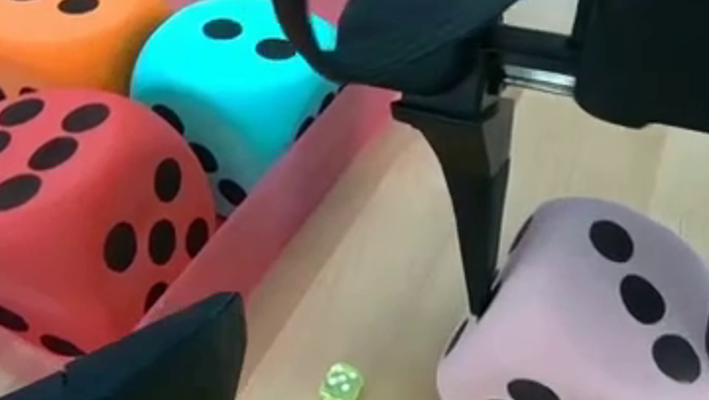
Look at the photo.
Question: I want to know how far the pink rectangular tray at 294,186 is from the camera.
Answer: Around 11.2 in

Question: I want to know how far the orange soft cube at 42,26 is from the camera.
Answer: Around 10.9 in

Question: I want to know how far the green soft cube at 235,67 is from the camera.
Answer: Around 10.5 in

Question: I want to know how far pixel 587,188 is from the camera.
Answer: Around 13.5 in

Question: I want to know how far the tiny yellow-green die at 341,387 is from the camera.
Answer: Around 10.3 in

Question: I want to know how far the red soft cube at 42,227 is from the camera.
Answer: Around 7.7 in

